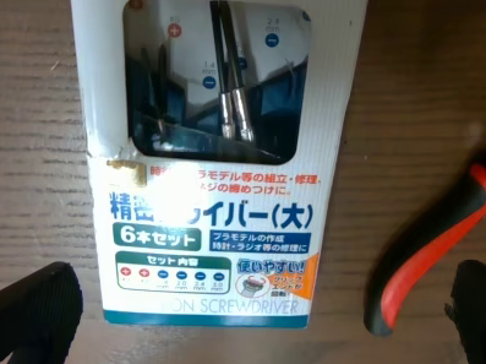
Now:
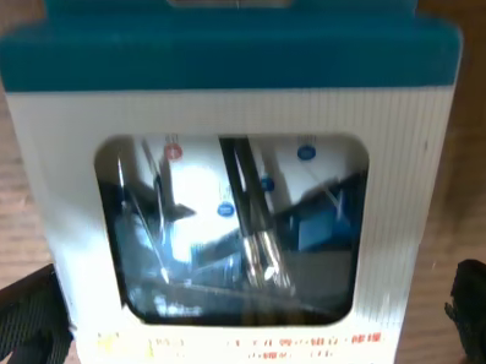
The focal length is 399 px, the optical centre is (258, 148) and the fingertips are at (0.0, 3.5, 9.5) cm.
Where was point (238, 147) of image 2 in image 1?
[223, 16]
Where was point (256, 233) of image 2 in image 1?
[231, 91]
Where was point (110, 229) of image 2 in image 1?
[127, 74]
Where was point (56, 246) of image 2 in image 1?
[86, 85]
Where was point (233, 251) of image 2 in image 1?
[212, 112]
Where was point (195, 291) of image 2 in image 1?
[182, 131]
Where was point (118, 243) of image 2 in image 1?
[131, 89]
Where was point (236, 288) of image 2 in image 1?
[213, 133]
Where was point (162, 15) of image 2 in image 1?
out of view
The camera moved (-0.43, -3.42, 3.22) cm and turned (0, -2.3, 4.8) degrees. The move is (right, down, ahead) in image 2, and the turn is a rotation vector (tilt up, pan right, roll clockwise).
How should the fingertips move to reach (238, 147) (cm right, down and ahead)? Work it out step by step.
In image 1: (223, 16)
Lens distortion: small
Corrected for the turn = (223, 16) rotated by (0, 2.3, -4.8) degrees = (228, 19)
Parallax in y = 19 − 147 = -128 px
Pixels from centre = 19 − 148 = -129 px
Depth = (focal length × move down − pixels from centre × move ahead) / parallax = (399 × (-3.42) − (-129) × 3.22) / (-128) = (-1364.58 − (-415.38)) / (-128) = -949.2 / (-128) = 7.4 cm
Right of the camera = (x − centre x) × depth / focal length = (238 − 258) × 7.4 / 399 = -0.4 cm
Down from the camera = (y − centre y) × depth / focal length = (147 − 148) × 7.4 / 399 = 0.0 cm
Offset = (right, down, depth) − fingertips = (-0.4, 0.0, 7.4) − (0.0, 3.5, 9.5) = (-0.4, -3.5, -2.1) cm
Between the fingers? no
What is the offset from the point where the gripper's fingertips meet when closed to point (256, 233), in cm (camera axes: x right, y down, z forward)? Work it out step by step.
In image 1: (231, 91)
Lens distortion: small
Corrected for the turn = (231, 91) rotated by (0, 2.3, -4.8) degrees = (242, 93)
Parallax in y = 93 − 233 = -140 px
Pixels from centre = 93 − 148 = -55 px
Depth = (focal length × move down − pixels from centre × move ahead) / parallax = (399 × (-3.42) − (-55) × 3.22) / (-140) = (-1364.58 − (-177.1)) / (-140) = -1187.48 / (-140) = 8.5 cm
Right of the camera = (x − centre x) × depth / focal length = (256 − 258) × 8.5 / 399 = 0.0 cm
Down from the camera = (y − centre y) × depth / focal length = (233 − 148) × 8.5 / 399 = 1.8 cm
Offset = (right, down, depth) − fingertips = (0.0, 1.8, 8.5) − (0.0, 3.5, 9.5) = (0.0, -1.7, -1.0) cm
Between the fingers? no
